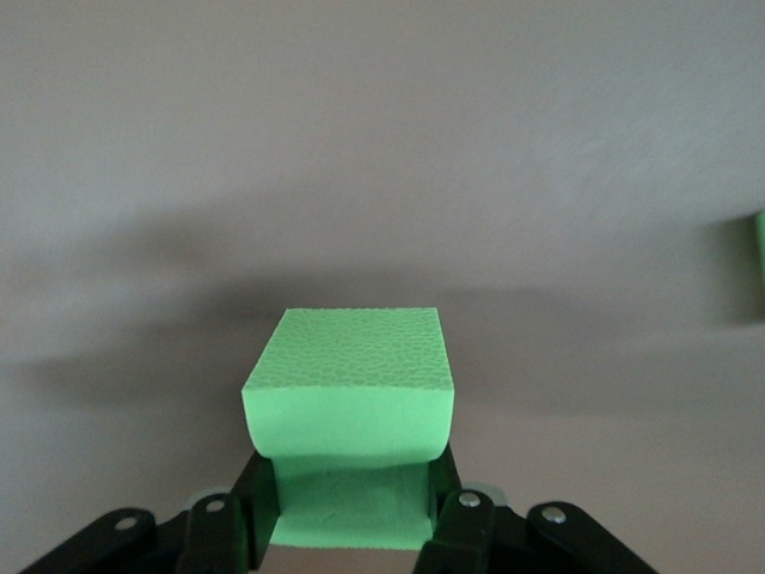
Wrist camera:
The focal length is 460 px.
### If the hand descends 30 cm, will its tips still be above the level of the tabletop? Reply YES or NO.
NO.

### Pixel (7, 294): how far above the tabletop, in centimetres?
0.0 cm.

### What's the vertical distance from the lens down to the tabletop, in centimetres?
27.4 cm.

